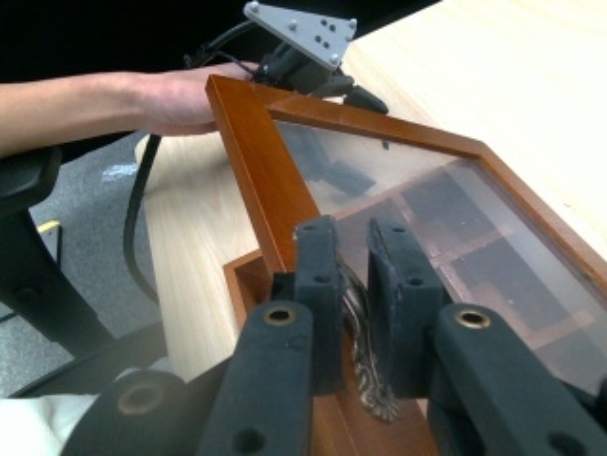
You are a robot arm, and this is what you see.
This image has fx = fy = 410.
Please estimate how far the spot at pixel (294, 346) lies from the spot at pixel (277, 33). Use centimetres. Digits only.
26.4

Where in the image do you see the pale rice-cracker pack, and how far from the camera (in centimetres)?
no pale rice-cracker pack visible

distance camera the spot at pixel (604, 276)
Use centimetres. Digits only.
23.3

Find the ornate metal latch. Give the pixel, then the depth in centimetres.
(370, 365), 9.6 cm

